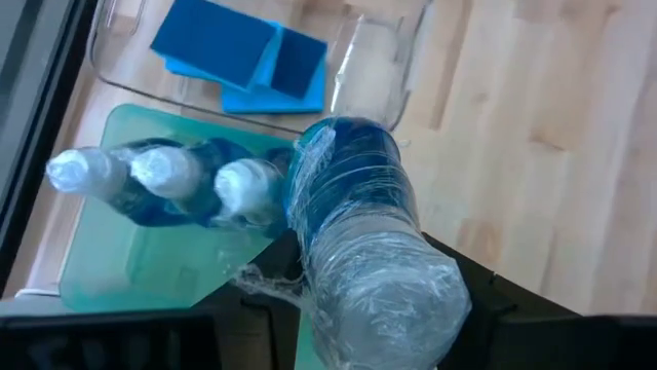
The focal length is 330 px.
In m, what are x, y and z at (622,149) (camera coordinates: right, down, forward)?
(0.303, -0.038, 0.341)

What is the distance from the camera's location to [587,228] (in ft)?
1.096

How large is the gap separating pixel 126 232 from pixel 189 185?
0.216 meters

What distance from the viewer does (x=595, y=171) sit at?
340mm

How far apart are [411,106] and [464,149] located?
7.3 cm

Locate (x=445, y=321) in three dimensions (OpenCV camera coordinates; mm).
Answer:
(24, 29, 71)

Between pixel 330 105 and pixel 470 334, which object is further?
pixel 330 105

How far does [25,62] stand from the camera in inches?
15.63

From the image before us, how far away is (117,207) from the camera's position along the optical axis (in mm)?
223

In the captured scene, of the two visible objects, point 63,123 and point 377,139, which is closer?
point 377,139

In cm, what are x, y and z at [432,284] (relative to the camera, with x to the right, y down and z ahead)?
(2.2, 2.1, 7.2)

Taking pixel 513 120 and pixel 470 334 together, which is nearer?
pixel 470 334

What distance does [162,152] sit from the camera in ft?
0.617

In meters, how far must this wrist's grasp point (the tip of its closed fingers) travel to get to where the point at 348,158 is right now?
0.030

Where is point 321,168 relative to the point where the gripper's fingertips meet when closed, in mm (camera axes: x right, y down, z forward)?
(-14, -26, 12)

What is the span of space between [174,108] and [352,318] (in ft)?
1.236

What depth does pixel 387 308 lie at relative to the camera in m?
0.070

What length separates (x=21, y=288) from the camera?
364mm

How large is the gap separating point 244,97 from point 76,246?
213 mm

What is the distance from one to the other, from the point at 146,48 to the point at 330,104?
23.3 cm

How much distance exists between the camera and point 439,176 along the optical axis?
0.350 metres

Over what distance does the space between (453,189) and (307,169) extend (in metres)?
0.259

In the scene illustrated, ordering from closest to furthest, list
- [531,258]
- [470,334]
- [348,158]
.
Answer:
1. [470,334]
2. [348,158]
3. [531,258]

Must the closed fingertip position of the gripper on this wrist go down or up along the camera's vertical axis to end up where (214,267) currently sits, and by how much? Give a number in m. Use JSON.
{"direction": "down", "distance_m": 0.068}

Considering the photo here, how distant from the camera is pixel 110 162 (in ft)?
0.667

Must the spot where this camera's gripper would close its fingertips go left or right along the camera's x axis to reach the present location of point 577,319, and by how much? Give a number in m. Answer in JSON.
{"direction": "right", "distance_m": 0.022}

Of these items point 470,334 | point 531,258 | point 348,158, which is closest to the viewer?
point 470,334
